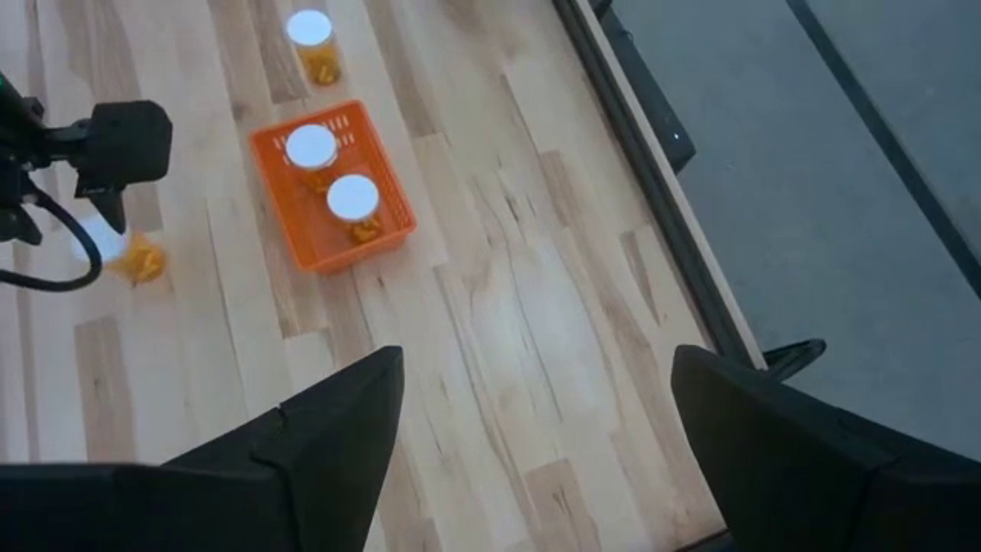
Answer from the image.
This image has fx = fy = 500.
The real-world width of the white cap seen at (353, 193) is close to 4.6cm.
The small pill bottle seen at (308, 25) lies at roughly 50.2cm from the camera.
